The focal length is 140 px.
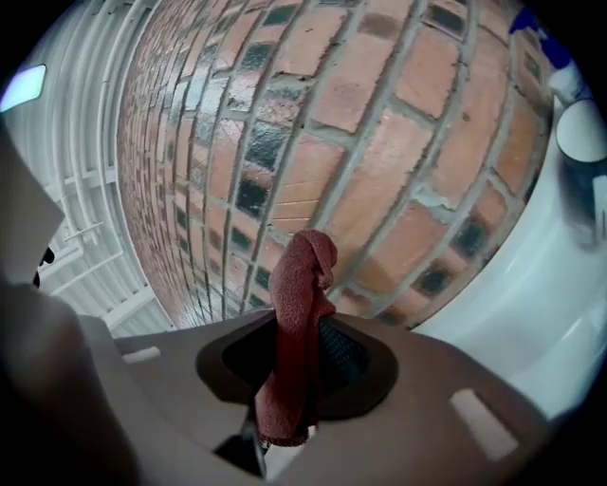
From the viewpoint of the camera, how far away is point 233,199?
18.6cm

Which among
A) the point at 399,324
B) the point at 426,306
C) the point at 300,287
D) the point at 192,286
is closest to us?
the point at 300,287

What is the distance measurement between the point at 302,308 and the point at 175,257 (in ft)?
1.623

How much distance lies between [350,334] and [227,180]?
0.715 feet

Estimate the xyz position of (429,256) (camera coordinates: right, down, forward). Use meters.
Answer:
(0.134, 0.016, 0.124)

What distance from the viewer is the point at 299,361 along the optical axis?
0.079 m

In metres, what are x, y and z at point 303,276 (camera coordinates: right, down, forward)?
(-0.001, 0.023, 0.092)

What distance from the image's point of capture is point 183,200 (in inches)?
9.30

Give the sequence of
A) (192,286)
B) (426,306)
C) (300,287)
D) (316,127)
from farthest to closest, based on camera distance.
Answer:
(192,286) → (426,306) → (316,127) → (300,287)

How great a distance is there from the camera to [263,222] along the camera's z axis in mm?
183

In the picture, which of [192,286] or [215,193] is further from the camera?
[192,286]

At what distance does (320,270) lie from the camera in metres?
0.095

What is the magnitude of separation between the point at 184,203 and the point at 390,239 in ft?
1.169

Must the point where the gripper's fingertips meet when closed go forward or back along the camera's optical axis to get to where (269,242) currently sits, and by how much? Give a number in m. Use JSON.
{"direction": "forward", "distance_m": 0.086}

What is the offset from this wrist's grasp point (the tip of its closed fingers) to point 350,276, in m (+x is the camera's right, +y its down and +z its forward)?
(0.064, -0.010, 0.062)

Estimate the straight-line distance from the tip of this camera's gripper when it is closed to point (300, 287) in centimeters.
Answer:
2.9

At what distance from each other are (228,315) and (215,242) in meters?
0.255

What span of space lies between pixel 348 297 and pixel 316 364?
114 mm

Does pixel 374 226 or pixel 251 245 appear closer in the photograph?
pixel 374 226

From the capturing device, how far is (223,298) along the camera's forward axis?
0.325 meters

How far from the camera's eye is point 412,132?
89 mm

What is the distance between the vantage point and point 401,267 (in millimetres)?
140

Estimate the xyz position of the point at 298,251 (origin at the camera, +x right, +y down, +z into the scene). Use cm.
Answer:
(-0.4, 0.6, 9.6)

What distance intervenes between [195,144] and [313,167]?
0.206m

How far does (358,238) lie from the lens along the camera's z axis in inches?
5.77

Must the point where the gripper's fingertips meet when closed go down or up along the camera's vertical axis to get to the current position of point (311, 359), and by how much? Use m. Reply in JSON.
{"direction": "down", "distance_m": 0.027}

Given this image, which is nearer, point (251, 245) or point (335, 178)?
point (335, 178)
